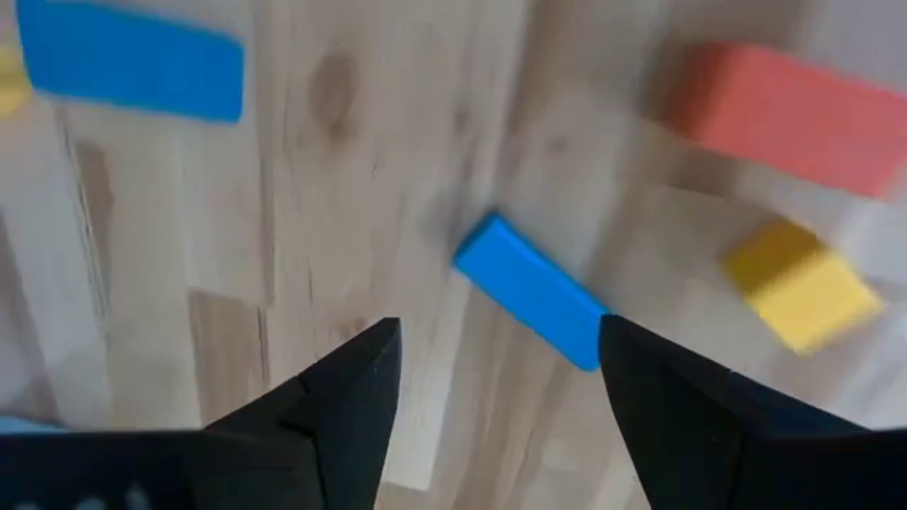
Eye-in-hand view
Is a leftward move in the image the correct choice for getting from the yellow round block at pixel column 14, row 89 to the long yellow block at pixel column 808, row 295? no
Which way should the wrist shift in the image, left or right, to go from hovering above the yellow round block at pixel column 14, row 89 to hovering above the long yellow block at pixel column 808, row 295? right
